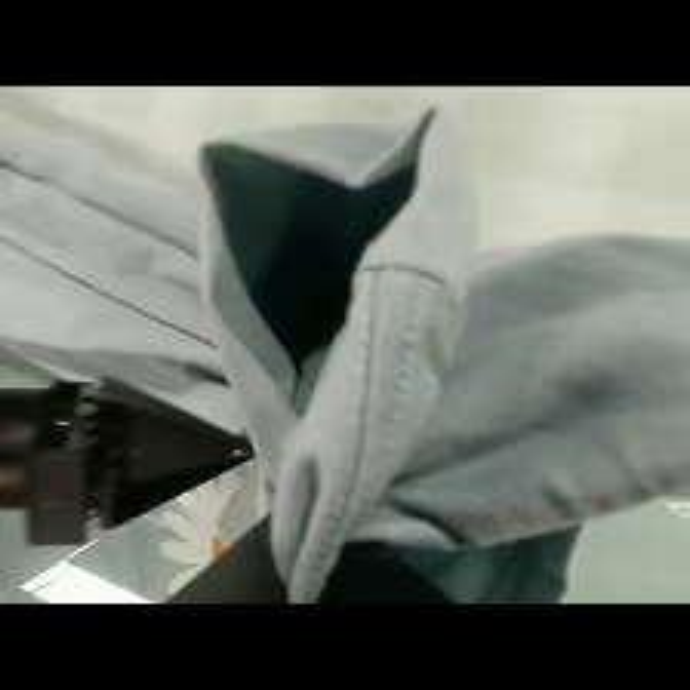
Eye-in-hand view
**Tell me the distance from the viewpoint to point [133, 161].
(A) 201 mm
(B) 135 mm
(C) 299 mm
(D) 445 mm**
D

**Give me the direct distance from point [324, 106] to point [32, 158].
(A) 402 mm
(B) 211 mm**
B

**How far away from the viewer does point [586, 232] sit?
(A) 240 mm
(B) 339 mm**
B

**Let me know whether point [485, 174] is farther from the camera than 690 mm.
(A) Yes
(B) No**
B

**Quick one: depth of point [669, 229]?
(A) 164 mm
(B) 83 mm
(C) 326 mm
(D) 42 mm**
C

